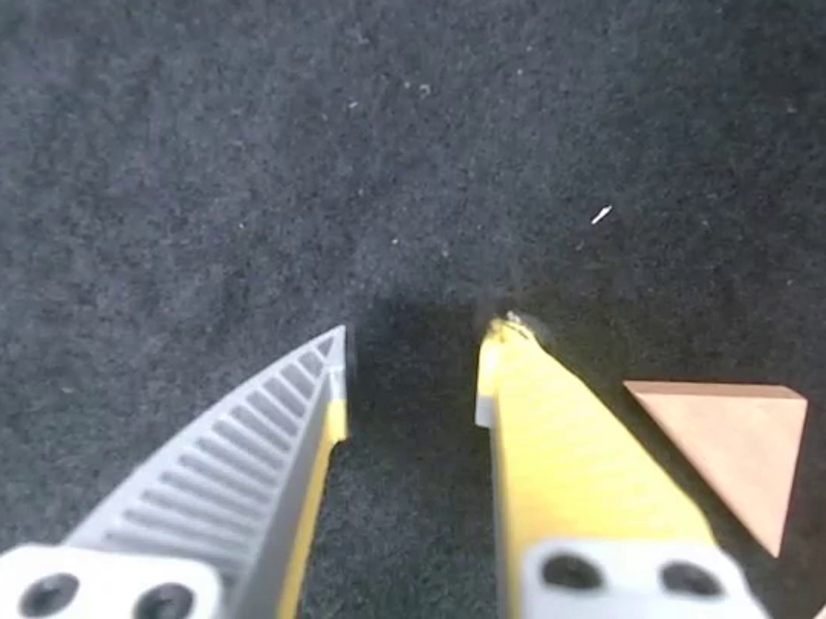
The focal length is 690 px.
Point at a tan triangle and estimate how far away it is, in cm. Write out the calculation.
Location: (738, 431)
Opposite edges: (698, 470), (791, 390)
Size in the image = sqrt((791 - 698)^2 + (470 - 390)^2) = 123 px
Real size: about 2.3 cm
Depth = focal length * real size / size in the image = 690 * 2.3 / 123 = 12.9 cm
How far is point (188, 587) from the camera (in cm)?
7.0
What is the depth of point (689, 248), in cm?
13.1
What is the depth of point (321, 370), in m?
0.114
